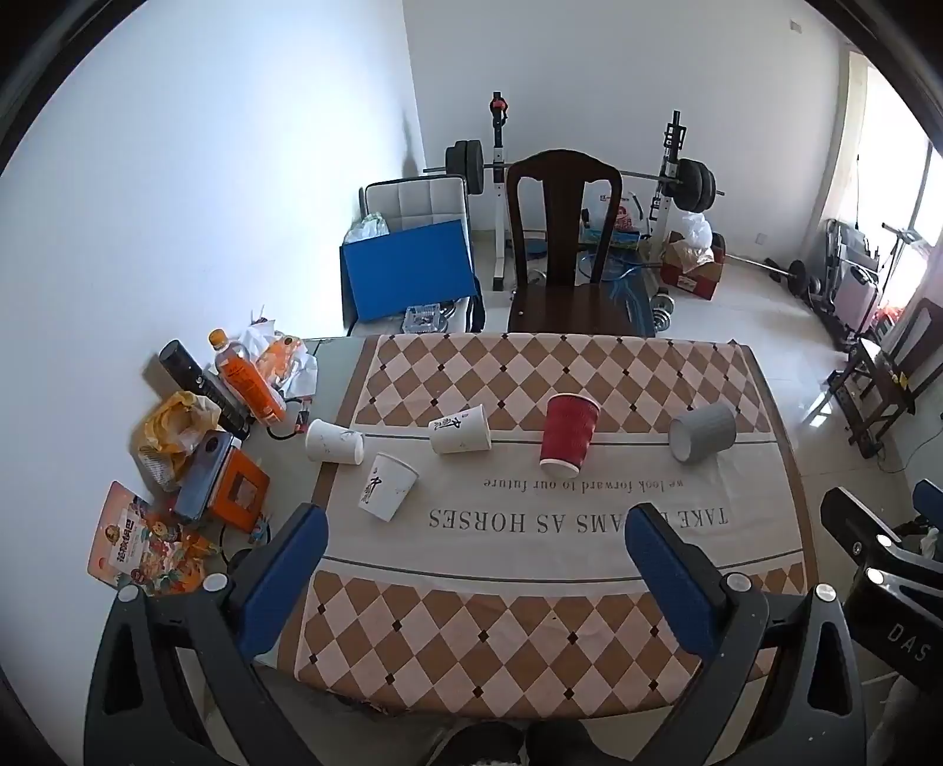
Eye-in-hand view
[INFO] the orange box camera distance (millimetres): 481
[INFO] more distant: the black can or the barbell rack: barbell rack
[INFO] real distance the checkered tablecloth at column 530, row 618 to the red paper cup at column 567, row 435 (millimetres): 268
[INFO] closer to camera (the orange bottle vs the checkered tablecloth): checkered tablecloth
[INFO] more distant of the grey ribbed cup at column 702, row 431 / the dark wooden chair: dark wooden chair
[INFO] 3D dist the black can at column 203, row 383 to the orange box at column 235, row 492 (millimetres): 201
